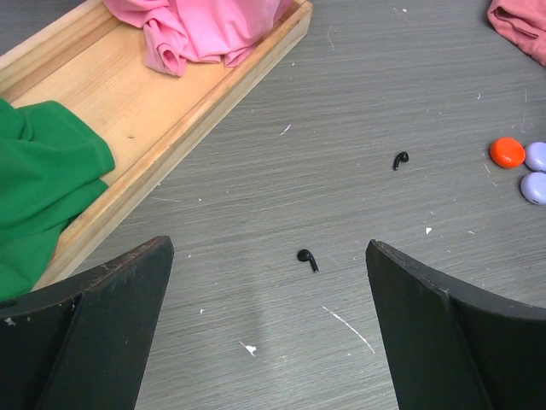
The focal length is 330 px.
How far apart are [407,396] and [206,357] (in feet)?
0.984

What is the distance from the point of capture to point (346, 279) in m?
0.412

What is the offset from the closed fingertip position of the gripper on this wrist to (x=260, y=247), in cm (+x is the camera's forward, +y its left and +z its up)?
(26.2, 1.3, -3.3)

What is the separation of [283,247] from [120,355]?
1.054 feet

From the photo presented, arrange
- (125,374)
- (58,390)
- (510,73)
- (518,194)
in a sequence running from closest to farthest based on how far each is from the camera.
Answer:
(58,390) → (125,374) → (518,194) → (510,73)

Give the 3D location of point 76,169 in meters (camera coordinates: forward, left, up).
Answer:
(0.395, 0.235, 0.044)

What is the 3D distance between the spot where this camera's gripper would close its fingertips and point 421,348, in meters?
0.074

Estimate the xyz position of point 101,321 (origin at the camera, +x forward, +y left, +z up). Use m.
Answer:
(0.088, 0.046, -0.031)

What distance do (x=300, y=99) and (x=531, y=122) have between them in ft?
1.279

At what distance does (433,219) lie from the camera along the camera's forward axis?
0.458 metres

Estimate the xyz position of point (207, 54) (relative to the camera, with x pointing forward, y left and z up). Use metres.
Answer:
(0.474, 0.094, 0.217)

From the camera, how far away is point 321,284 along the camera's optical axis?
0.406 metres

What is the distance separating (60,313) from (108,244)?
1.146 ft

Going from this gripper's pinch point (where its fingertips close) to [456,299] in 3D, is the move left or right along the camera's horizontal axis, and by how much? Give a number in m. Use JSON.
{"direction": "right", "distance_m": 0.047}

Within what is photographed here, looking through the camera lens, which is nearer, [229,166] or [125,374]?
[125,374]

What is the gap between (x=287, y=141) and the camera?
471 millimetres

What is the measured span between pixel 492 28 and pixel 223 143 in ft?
1.837

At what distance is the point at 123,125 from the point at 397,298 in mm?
430

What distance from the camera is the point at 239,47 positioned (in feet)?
1.584

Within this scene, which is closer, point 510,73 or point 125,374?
point 125,374

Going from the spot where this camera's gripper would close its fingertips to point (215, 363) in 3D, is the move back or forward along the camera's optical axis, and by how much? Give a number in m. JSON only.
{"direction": "forward", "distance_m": 0.211}

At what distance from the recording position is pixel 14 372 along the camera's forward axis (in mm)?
61

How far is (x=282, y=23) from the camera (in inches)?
19.07

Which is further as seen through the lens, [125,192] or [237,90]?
[237,90]

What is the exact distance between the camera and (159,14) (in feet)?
1.563

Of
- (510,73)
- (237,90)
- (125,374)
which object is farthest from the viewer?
(510,73)

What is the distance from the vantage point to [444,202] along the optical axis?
0.470 metres
